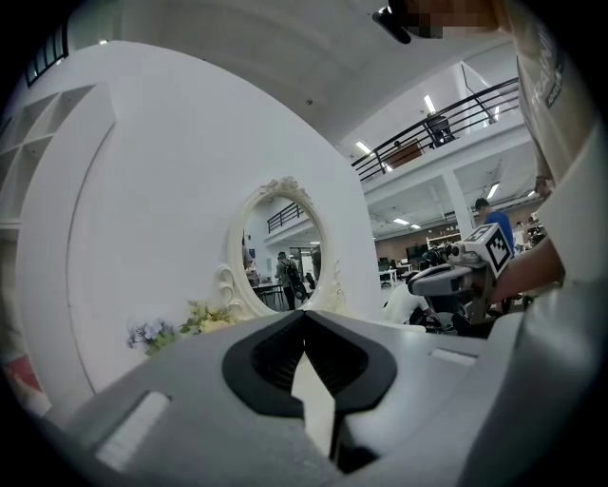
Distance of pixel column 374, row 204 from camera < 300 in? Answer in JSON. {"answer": true}
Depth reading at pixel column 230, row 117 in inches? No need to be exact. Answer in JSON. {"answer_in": 25}
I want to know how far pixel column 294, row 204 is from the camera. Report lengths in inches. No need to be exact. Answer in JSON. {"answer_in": 31}
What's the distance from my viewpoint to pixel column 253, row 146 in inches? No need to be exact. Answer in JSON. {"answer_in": 27}
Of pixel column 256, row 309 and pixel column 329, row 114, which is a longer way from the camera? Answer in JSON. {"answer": "pixel column 329, row 114"}
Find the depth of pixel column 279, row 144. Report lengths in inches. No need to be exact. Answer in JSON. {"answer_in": 32}
